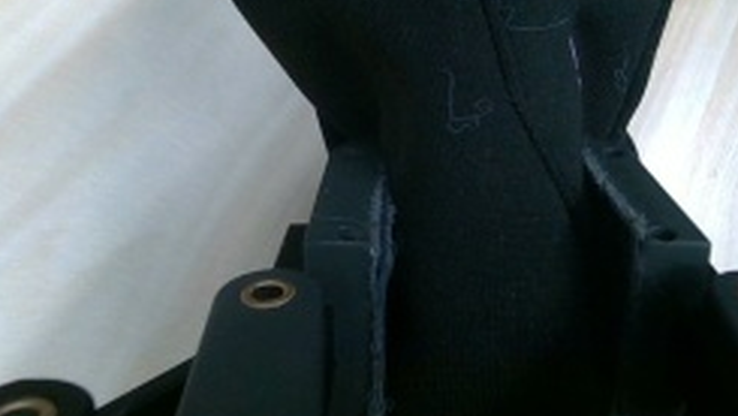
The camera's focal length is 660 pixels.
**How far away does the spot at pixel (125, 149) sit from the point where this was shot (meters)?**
The z-distance from the camera to the spot at pixel (125, 149) is 0.191 meters.

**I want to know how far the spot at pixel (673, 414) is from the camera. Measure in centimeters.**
Measured from the camera, the spot at pixel (673, 414) is 7.9 centimeters away.

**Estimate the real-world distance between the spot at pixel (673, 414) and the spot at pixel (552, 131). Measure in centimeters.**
A straight line from the spot at pixel (673, 414) to the spot at pixel (552, 131) would be 3.8 centimeters long.

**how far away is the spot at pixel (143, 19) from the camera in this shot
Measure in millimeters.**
The camera is separated from the spot at pixel (143, 19) by 203 millimeters.

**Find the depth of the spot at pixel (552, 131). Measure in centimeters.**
Measured from the camera, the spot at pixel (552, 131) is 8.6 centimeters away.

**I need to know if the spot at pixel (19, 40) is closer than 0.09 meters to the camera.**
no

